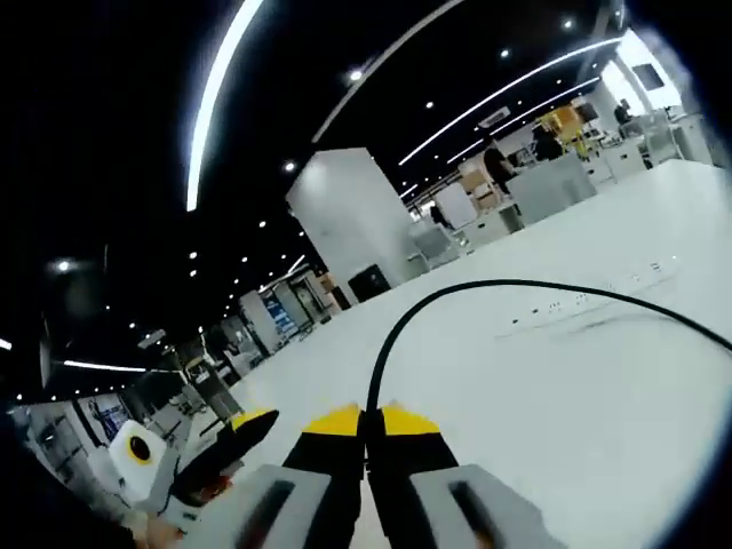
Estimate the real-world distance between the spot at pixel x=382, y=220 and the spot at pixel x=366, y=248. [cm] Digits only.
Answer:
45
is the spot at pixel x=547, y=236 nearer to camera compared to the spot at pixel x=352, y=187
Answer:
yes
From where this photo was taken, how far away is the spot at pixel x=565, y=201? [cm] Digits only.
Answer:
87
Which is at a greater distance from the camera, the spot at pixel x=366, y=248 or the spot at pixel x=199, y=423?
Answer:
spot at pixel x=366, y=248
